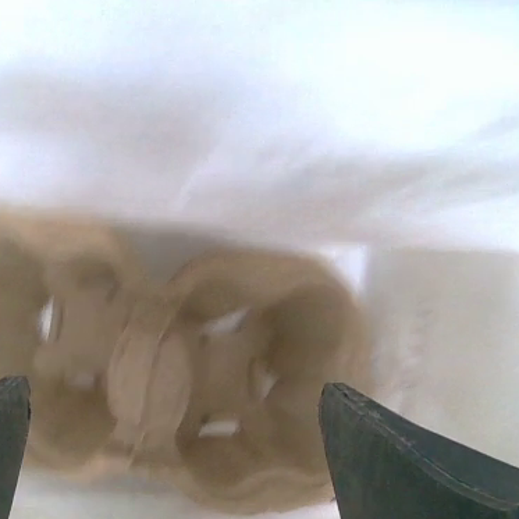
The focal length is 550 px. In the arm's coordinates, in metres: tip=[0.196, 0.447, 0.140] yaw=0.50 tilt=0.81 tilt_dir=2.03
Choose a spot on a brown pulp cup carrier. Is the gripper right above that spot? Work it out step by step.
Brown pulp cup carrier: pixel (214, 338)
Where the gripper would land: (164, 351)
Gap right in the picture ≈ 0.024 m
Gap up in the picture ≈ 0.006 m
Picture right, in the arm's axes = (cos(yaw), sin(yaw)) = (cos(0.50), sin(0.50)) = (0.878, 0.479)
Picture up, in the arm's axes = (-sin(yaw), cos(yaw)) = (-0.479, 0.878)
Move = gap right × picture right + gap up × picture up = 0.024 × (0.878, 0.479) + 0.006 × (-0.479, 0.878) = (0.018, 0.017) m
Target = tip + move = (0.196, 0.447) + (0.018, 0.017) = (0.214, 0.464) m
Length of the move = √(0.018² + 0.017²) = 0.025 m
Lined up (within 0.02 m)? 0.025 ≥ 0.02, so no
